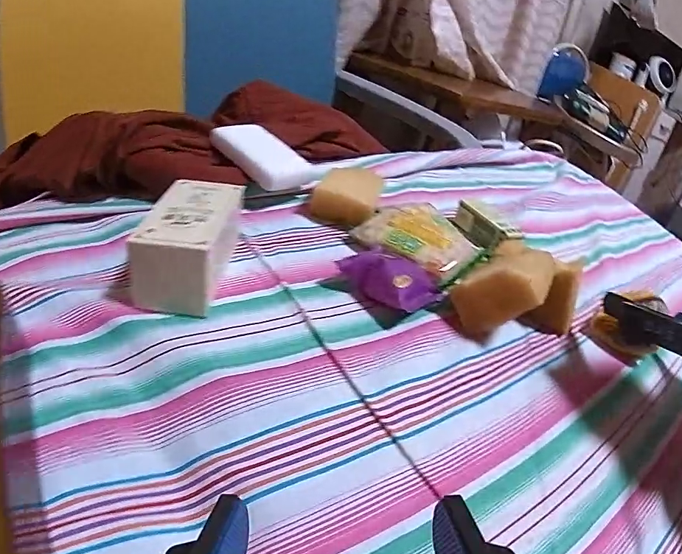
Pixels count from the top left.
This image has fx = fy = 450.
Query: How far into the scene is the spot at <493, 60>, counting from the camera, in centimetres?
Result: around 129.5 centimetres
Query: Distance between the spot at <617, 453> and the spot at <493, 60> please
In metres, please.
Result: around 1.375 metres
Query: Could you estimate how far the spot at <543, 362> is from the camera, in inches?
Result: around 11.8 inches
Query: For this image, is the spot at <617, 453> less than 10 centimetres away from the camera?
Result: no
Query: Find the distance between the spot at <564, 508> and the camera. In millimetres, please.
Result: around 201 millimetres
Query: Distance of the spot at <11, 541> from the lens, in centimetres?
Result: around 9.9 centimetres
